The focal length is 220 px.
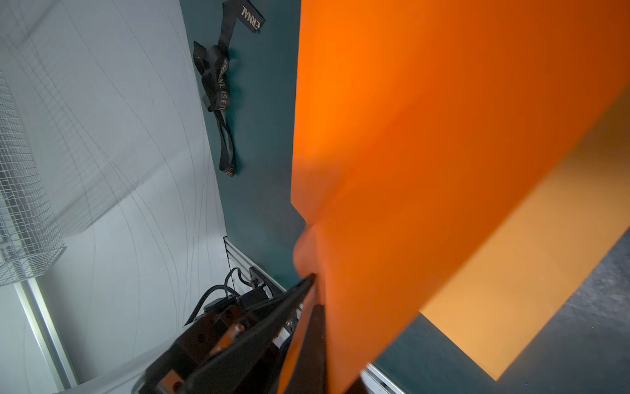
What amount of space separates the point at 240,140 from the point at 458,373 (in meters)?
0.435

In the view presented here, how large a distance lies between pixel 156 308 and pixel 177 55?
650 mm

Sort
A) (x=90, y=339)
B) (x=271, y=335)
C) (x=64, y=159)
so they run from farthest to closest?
(x=90, y=339), (x=64, y=159), (x=271, y=335)

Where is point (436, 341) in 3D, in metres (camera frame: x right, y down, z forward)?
(0.103, 0.122, 0.192)

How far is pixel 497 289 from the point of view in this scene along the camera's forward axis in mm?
147

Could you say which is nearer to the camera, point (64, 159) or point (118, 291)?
point (64, 159)

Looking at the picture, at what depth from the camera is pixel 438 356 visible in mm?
194

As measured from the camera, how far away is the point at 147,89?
55.5 cm

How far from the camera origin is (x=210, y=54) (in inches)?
15.73

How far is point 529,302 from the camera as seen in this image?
0.440 ft

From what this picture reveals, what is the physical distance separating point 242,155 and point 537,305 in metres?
0.434

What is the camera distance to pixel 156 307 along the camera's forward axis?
2.036 feet

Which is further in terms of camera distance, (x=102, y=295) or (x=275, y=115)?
(x=102, y=295)

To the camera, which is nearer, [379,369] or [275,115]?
[379,369]

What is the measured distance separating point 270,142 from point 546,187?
30.5 cm

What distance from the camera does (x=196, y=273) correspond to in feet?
2.203

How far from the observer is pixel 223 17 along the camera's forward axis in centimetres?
37.1

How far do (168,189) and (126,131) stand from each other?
0.160 meters

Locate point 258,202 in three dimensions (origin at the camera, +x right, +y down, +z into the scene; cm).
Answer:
(-11.6, 1.8, 42.7)

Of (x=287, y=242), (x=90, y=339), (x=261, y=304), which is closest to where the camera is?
(x=261, y=304)

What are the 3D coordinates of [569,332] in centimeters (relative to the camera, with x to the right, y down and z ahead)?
(14.0, 7.3, 12.2)

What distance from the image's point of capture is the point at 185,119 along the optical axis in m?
0.611

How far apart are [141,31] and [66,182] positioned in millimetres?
372
